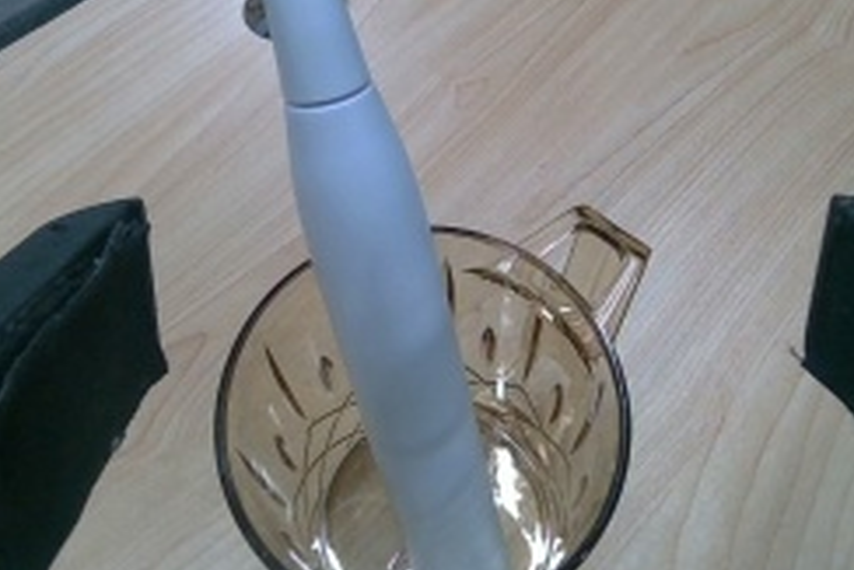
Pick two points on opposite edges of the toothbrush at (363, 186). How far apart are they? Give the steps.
Physical size ≈ 2.1 cm
Endpoints: (299, 204), (411, 174)
Size in pixels = sqrt((411 - 299)^2 + (204 - 174)^2) = 116 px
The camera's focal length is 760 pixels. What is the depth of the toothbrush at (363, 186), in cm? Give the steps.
Distance = focal length * physical size / size in pixels = 760 * 2.1 / 116 = 13.8 cm
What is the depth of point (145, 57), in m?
0.345
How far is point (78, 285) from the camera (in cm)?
7.6
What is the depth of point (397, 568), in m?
0.213
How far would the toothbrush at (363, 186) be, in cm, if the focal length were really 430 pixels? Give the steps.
Distance = focal length * physical size / size in pixels = 430 * 2.1 / 116 = 7.8 cm
